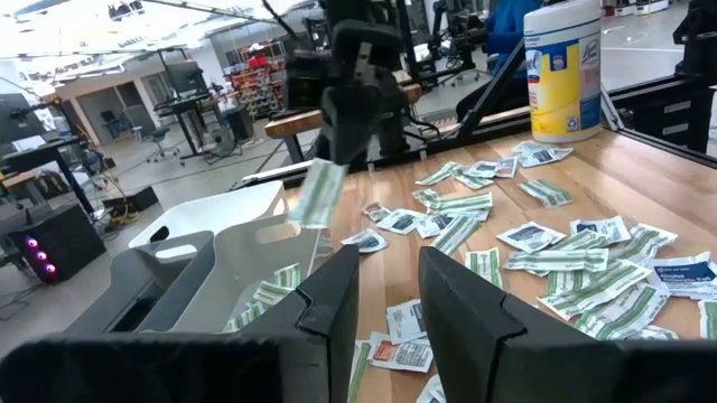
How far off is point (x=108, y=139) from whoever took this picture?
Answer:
4878 mm
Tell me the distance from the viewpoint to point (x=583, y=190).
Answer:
468 mm
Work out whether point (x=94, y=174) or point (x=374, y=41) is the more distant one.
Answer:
point (x=94, y=174)
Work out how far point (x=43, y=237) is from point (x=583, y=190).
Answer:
3642 mm
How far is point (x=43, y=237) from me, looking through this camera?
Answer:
2808 mm
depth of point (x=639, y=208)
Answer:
400 mm
